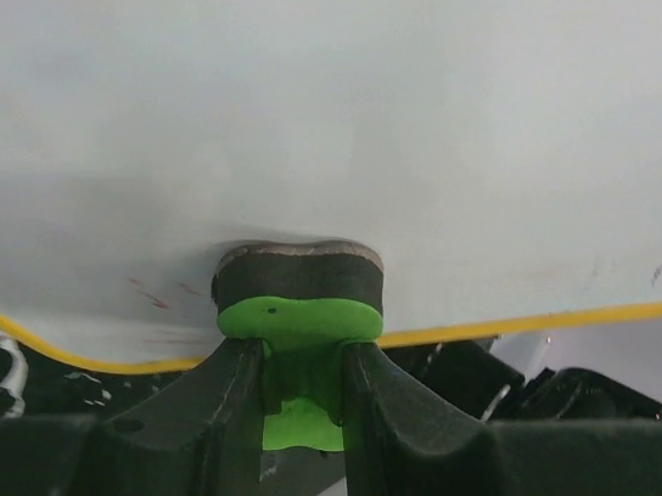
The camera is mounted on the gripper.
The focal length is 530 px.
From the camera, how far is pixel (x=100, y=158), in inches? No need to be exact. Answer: 4 in
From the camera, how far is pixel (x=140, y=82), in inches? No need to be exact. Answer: 3 in
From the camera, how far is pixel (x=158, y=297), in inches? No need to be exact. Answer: 5 in
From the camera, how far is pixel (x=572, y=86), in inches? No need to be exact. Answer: 4 in
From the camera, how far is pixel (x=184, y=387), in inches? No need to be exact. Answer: 4 in
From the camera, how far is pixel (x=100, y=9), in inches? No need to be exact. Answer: 3 in
